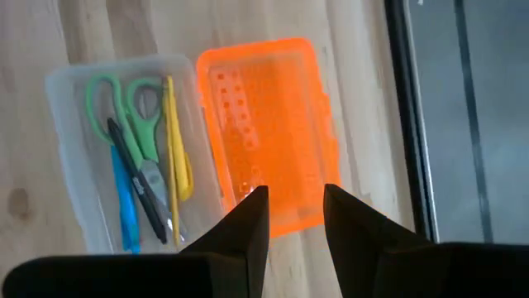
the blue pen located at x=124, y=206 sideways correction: Left 6.3 inches.
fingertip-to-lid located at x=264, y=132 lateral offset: Left 0.7 inches.
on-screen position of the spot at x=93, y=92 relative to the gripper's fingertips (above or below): Above.
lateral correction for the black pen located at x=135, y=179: Left.
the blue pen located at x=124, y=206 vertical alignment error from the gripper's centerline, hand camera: Down 3.8 inches.
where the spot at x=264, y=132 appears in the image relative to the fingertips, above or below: Above.
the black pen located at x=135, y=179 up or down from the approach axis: Down.
